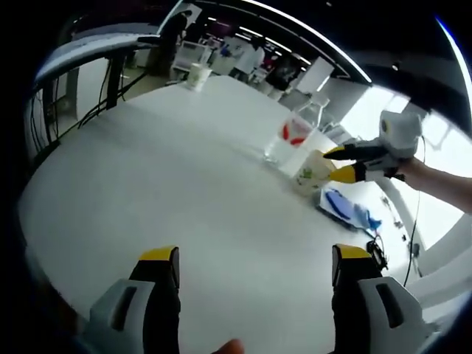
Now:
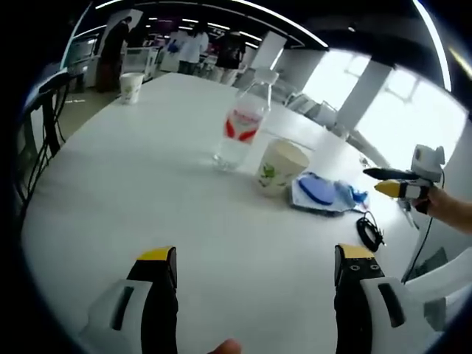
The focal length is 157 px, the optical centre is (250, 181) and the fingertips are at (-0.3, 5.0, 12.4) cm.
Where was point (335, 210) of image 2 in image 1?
[351, 223]
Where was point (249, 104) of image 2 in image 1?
[302, 118]
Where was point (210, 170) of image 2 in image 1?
[258, 163]
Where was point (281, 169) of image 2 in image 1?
[317, 173]
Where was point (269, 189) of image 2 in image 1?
[304, 189]
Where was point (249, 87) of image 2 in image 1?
[307, 105]
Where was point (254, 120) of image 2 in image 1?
[305, 130]
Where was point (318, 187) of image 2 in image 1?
[341, 203]
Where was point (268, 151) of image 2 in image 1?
[309, 157]
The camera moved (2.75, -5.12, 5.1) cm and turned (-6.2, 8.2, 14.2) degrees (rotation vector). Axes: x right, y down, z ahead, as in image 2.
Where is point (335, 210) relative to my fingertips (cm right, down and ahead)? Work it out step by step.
Same point in image 1: (351, 223)
Lens distortion: significant, but it mostly cancels in the depth
Corrected for the turn = (351, 223) rotated by (6.2, -8.2, -14.2) degrees = (325, 182)
Shift in y = 182 - 210 = -28 px
Pixels from centre = 182 - 181 = 1 px
Depth = (focal length * move down - pixels from centre * move ahead) / shift = (157 * (-5.12) - 1 * 5.1) / (-28) = (-803.84 - 5.1) / (-28) = -808.94 / (-28) = 28.9 cm
Right of the camera ≈ 17.6 cm
Down from the camera ≈ 5.9 cm
Offset = (right, down, depth) - fingertips = (17.6, 5.9, 28.9) - (-0.3, 5.0, 12.4) = (17.9, 0.9, 16.5) cm
Between the fingers? no
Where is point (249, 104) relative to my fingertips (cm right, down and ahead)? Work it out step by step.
Same point in image 1: (302, 118)
Lens distortion: too large to triangulate
Depth ≈ 19.0 cm
Right of the camera ≈ -0.2 cm
Down from the camera ≈ -10.3 cm
Offset = (right, down, depth) - fingertips = (-0.2, -10.3, 19.0) - (-0.3, 5.0, 12.4) = (0.1, -15.3, 6.6) cm
Between the fingers? no
